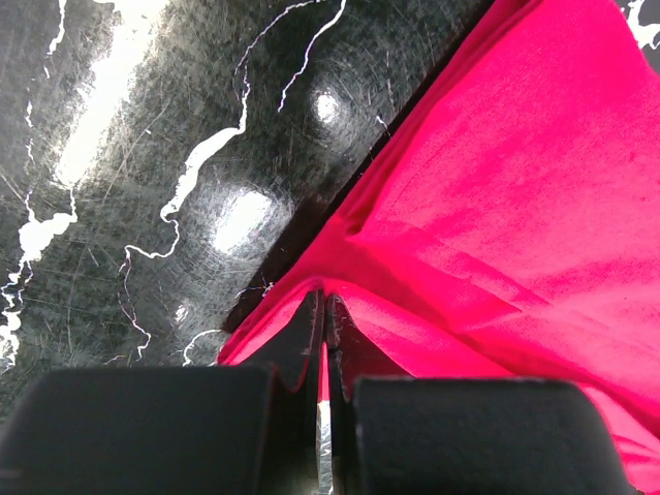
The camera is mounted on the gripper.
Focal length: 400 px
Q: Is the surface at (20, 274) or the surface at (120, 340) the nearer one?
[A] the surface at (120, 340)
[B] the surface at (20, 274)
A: B
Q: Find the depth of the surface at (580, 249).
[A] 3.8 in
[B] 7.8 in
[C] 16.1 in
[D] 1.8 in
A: B
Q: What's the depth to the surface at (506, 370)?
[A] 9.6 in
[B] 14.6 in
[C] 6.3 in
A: A
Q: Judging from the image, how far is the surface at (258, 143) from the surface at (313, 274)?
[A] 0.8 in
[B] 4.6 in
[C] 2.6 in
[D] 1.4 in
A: C
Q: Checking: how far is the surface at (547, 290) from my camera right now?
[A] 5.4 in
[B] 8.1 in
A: B
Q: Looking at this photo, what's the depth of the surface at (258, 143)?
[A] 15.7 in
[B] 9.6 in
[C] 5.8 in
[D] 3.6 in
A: C
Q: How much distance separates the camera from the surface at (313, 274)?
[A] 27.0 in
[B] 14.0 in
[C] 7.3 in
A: C
